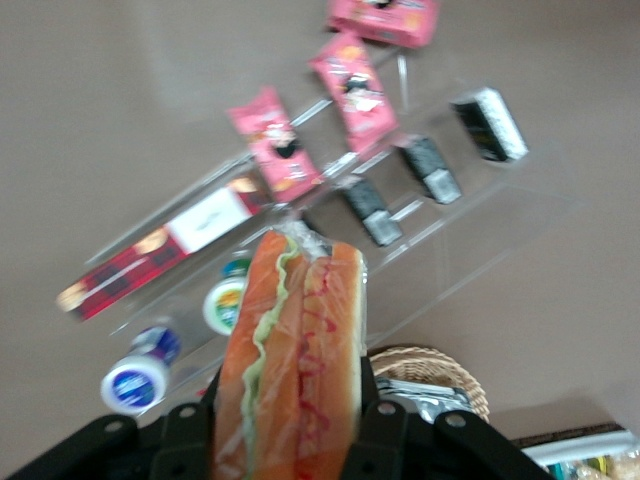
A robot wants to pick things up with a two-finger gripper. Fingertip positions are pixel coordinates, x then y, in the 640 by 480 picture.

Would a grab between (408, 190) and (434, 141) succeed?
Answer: Yes

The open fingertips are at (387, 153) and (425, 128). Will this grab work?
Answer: Yes

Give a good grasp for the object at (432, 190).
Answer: [[405, 196], [441, 140]]

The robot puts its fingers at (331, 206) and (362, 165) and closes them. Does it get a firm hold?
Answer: Yes

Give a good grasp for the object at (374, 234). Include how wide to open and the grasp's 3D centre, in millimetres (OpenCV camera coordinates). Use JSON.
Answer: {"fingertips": [[344, 222], [385, 193]], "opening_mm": 54, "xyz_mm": [43, -35, 411]}

